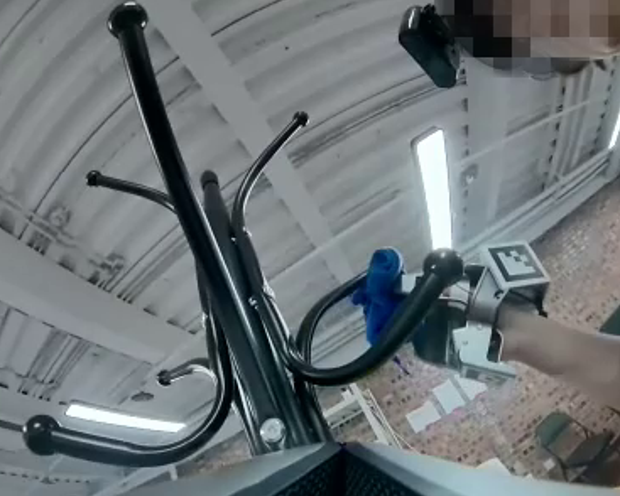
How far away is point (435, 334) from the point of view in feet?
0.881

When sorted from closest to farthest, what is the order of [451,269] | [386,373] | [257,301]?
[451,269], [257,301], [386,373]

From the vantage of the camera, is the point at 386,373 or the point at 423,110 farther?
the point at 386,373

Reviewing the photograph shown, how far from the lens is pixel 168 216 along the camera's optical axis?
1.621 meters

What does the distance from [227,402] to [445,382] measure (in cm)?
271.4

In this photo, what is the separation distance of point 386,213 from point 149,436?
4.157 metres

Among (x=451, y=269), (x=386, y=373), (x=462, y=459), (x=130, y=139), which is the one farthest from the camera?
(x=386, y=373)

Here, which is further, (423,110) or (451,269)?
(423,110)

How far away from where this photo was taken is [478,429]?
1.664 metres

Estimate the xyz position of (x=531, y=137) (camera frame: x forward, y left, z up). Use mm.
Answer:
(2257, -2365, 1395)

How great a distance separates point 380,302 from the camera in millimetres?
282

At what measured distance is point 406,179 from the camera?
85.27 inches

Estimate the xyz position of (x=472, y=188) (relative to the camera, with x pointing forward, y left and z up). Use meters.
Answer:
(2.380, -1.632, 0.694)

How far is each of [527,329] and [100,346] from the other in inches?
110.62

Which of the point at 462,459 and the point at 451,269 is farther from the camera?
the point at 462,459

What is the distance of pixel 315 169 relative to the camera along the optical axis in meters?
1.841

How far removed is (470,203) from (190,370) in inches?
118.31

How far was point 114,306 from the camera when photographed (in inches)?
65.07

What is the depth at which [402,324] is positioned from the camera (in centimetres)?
11.6

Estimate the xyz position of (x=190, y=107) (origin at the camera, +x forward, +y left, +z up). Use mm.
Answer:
(1337, 651, 794)

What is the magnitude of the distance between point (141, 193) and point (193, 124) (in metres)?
1.349

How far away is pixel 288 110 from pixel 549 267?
3.153 metres

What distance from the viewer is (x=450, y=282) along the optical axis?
0.120 m
